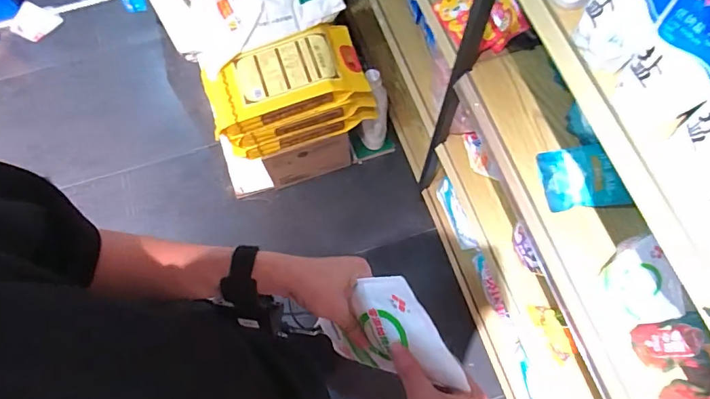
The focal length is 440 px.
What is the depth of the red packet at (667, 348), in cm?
69.6
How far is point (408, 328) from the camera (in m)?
0.470
